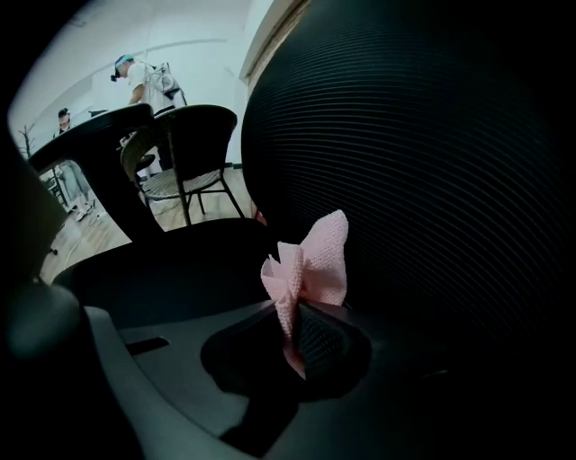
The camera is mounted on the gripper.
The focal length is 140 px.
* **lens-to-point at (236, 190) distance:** 142.0 cm
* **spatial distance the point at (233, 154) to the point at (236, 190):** 104.3 cm
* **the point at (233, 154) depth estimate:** 198.3 cm
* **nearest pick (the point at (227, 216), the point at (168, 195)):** the point at (168, 195)
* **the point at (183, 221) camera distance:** 89.9 cm
